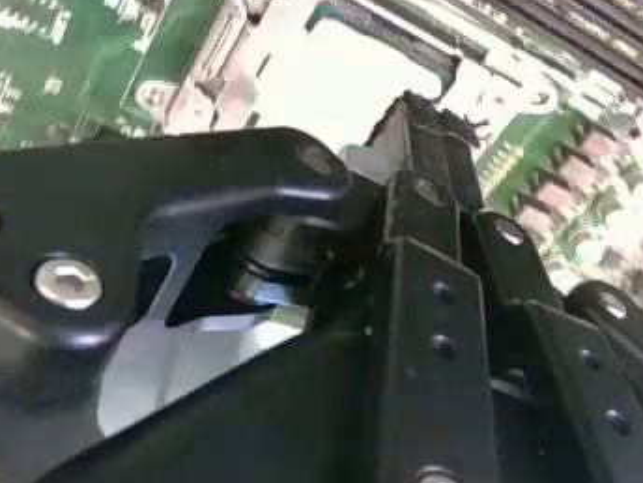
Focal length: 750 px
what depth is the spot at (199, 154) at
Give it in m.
0.098 m.
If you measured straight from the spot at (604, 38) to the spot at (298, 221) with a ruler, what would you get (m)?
0.112 m.
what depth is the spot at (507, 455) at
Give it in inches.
3.2 in.
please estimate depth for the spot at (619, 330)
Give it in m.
0.107 m.
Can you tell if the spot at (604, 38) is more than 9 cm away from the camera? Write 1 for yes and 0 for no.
1
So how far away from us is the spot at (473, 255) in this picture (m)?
0.116 m.
